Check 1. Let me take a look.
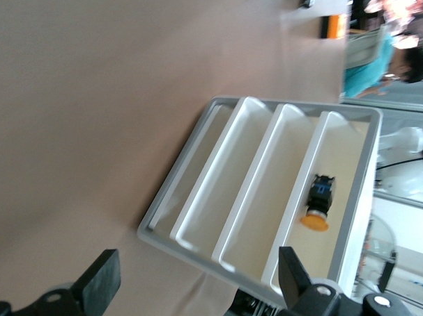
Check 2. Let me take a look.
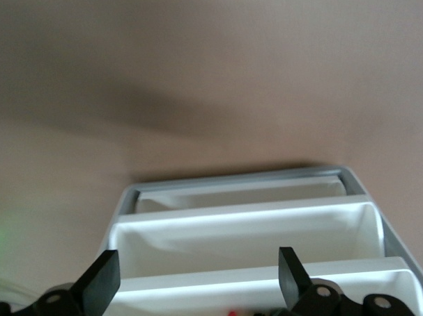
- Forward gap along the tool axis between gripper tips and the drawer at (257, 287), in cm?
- 4.3cm
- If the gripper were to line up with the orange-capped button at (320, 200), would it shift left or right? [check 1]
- Right
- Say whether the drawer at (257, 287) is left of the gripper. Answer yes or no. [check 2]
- No
